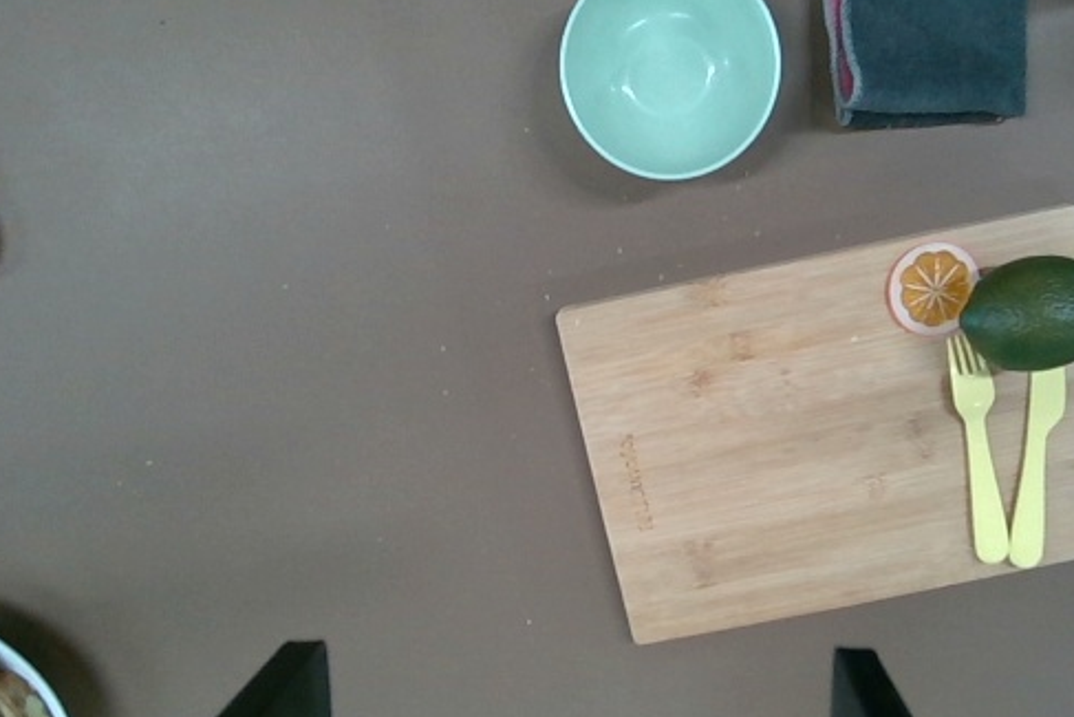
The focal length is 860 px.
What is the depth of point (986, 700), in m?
0.611
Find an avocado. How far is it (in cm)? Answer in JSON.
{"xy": [1039, 312], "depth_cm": 47.6}
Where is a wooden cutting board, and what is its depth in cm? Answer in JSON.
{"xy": [817, 431], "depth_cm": 55.2}
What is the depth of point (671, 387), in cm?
54.5
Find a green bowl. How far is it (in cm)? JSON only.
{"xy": [669, 60], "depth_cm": 50.0}
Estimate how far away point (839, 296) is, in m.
0.531
